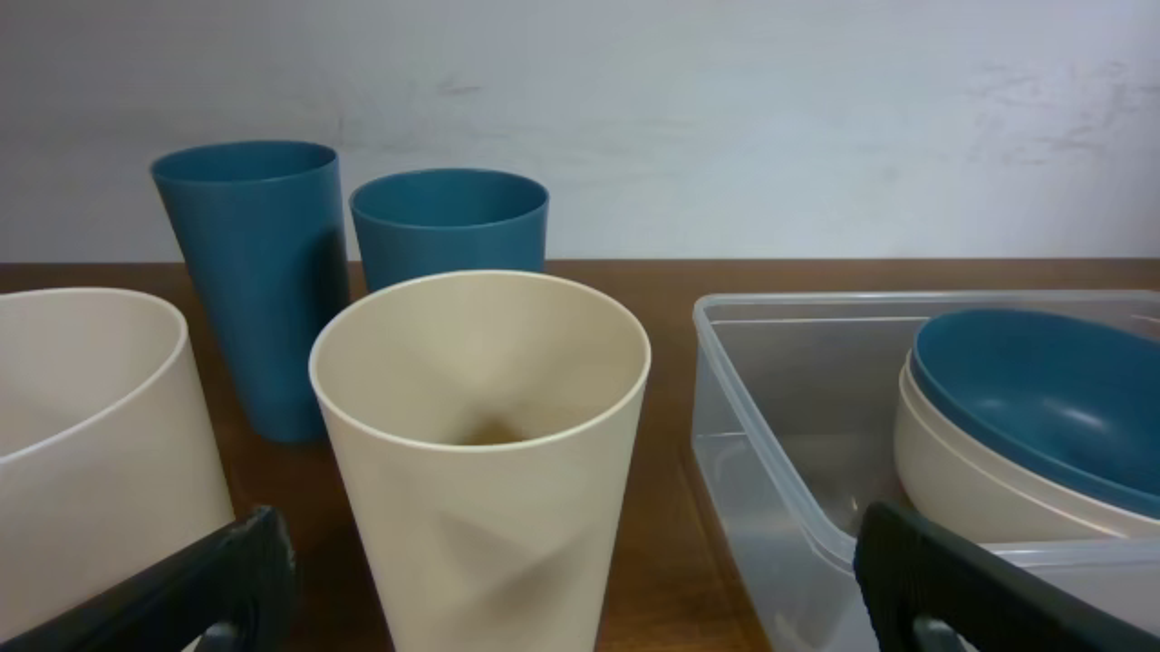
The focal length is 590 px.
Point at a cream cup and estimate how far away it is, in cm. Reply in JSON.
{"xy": [483, 451], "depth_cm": 13.3}
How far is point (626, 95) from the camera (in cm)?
57.6
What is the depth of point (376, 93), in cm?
54.9
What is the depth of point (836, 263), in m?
0.68
